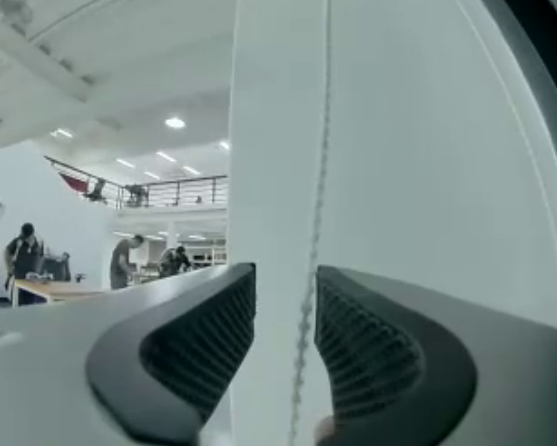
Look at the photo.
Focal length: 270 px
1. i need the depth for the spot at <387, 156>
16.2 cm.
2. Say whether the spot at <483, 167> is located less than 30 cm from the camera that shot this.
Yes.
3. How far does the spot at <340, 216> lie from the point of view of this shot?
16.5 cm.
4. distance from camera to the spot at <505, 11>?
12.5 cm.
